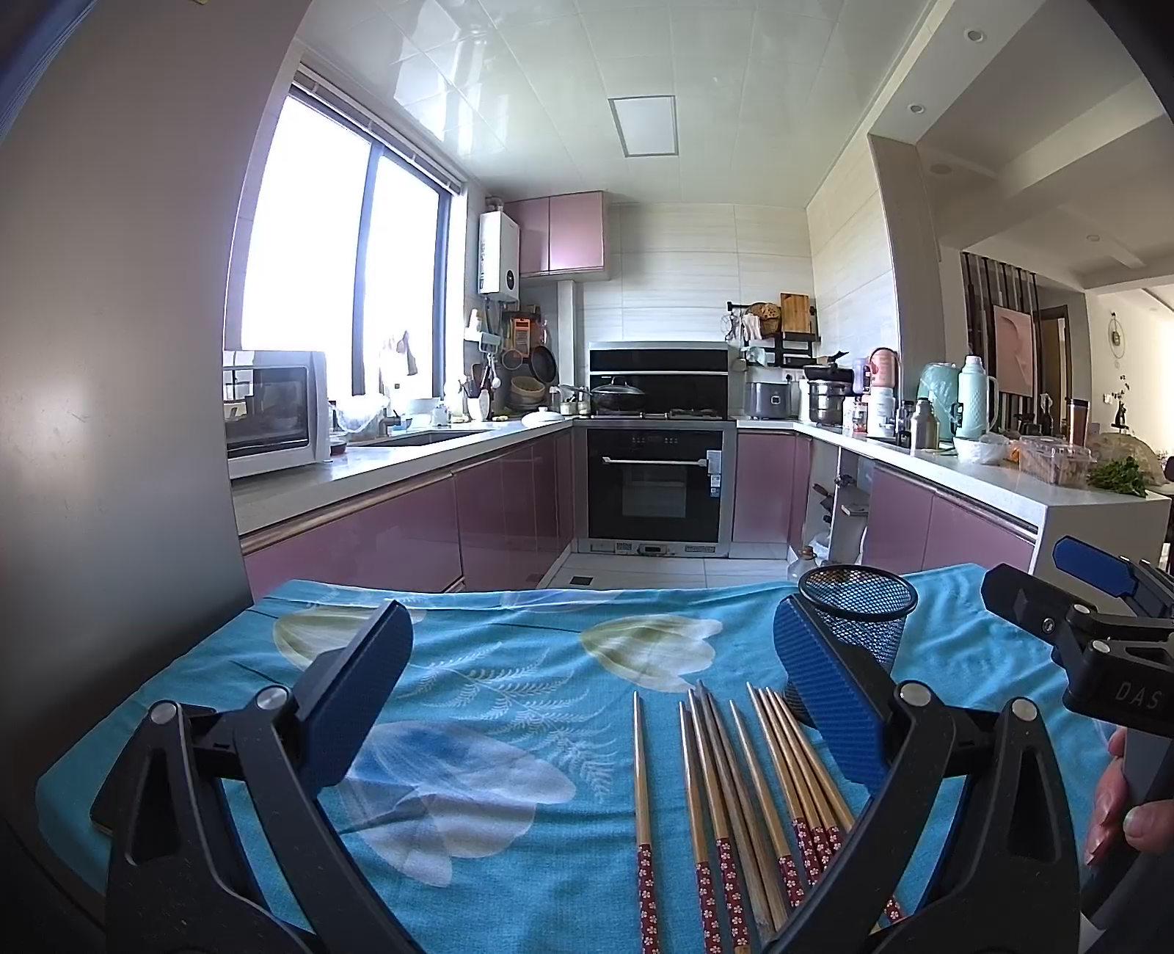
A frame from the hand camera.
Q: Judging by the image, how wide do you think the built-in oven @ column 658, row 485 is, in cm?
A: around 82.3 cm
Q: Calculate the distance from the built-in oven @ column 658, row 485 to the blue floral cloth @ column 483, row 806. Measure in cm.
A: around 236.7 cm
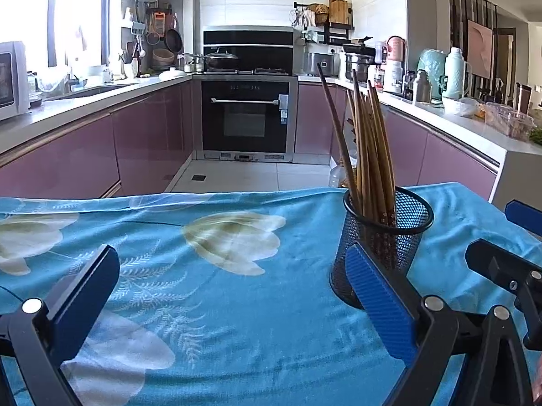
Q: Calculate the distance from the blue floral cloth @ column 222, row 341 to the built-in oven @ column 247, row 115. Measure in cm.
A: around 231.7 cm
